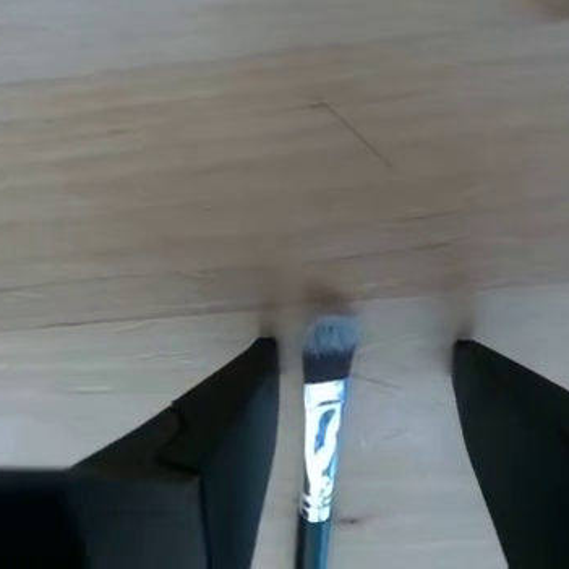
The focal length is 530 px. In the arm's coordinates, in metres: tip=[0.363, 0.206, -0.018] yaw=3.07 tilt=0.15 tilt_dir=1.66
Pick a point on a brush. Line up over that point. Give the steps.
Brush: pixel (333, 339)
Going straight down, the gripper lands at: (376, 363)
Gap right in the image ≈ -0.009 m
Gap up in the image ≈ 0.012 m
Image right, in the arm's axes = (cos(yaw), sin(yaw)) = (cos(3.07), sin(3.07)) = (-0.997, 0.072)
Image up, in the arm's axes = (-sin(yaw), cos(yaw)) = (-0.072, -0.997)
Move = gap right × image right + gap up × image up = -0.009 × (-0.997, 0.072) + 0.012 × (-0.072, -0.997) = (0.008, -0.013) m
Goal = tip + move = (0.363, 0.206) + (0.008, -0.013) = (0.371, 0.193) m
Distance to move = √(0.008² + (-0.013)²) = 0.015 m
Lined up to begin with (within 0.02 m)? 0.015 < 0.02, so yes
